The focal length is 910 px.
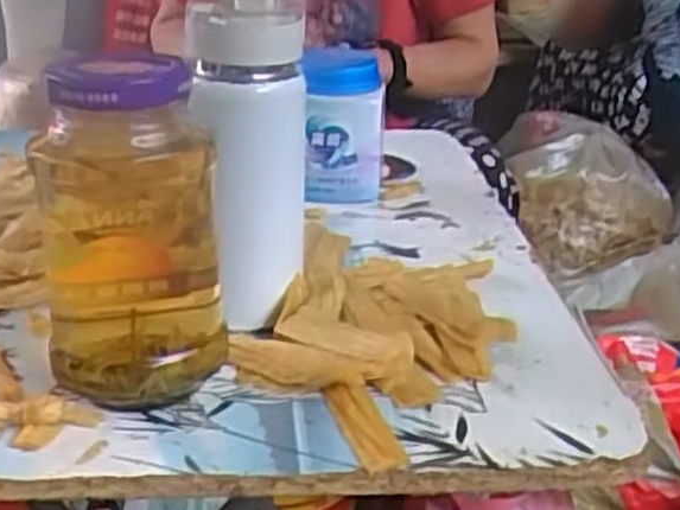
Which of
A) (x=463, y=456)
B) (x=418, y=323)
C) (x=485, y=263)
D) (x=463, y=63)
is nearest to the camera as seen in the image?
(x=463, y=456)

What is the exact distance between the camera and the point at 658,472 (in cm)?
90.5

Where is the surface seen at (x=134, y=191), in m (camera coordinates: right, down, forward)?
(-0.102, -0.032, 0.450)

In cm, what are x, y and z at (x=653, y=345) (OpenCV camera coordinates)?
(40.5, 11.8, 119.4)

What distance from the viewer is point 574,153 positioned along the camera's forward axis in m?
1.762

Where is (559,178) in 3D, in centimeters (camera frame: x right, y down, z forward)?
(41.6, -14.5, 174.3)

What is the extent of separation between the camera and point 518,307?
0.601 m

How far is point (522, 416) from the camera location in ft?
1.614

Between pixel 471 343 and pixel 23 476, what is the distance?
0.833 feet

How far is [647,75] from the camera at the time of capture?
1.733 m

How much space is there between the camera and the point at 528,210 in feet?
5.782

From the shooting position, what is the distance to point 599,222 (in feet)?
5.669

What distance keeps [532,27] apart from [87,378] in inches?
95.13

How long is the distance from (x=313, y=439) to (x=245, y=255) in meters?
0.254

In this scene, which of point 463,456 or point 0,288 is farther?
point 0,288

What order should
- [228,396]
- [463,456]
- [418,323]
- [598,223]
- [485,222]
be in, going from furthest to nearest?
1. [598,223]
2. [485,222]
3. [418,323]
4. [228,396]
5. [463,456]

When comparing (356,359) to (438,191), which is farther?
(438,191)

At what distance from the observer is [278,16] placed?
0.503m

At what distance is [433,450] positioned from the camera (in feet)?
1.509

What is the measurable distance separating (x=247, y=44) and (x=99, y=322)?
0.579 ft

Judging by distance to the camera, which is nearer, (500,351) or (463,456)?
(463,456)

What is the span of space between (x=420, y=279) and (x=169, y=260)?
18.8 cm

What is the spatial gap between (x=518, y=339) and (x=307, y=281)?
0.443 ft
